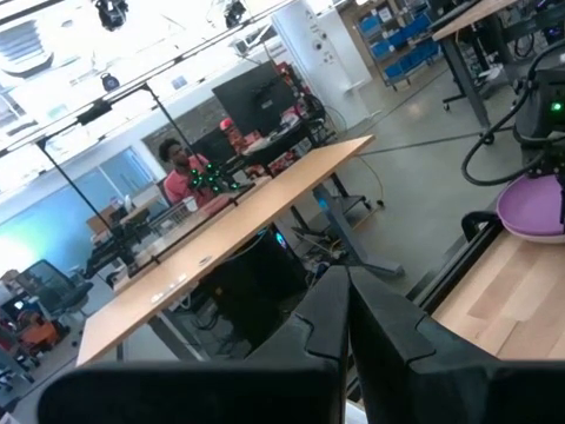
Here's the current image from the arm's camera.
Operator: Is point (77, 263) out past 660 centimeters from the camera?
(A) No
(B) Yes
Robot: A
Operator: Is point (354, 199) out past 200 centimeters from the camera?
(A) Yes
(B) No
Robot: A
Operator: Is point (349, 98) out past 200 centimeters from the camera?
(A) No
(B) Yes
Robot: B
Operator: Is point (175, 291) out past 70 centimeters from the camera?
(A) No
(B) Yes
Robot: B
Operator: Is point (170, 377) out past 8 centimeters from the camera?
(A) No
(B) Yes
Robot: A
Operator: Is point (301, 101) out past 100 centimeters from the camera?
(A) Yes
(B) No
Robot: A
